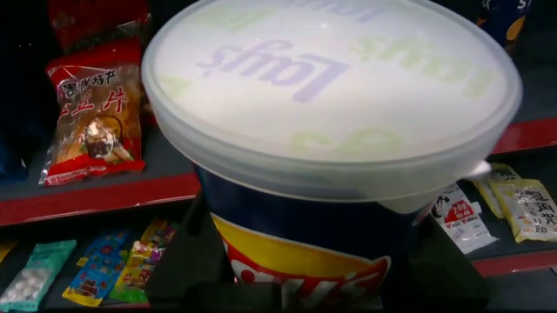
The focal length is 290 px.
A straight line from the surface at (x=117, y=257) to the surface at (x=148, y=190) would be 51.9 centimeters long.
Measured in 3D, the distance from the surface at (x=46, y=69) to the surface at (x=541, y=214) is 115.8 centimeters.
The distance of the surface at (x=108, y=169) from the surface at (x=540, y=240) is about 94.6 centimeters.
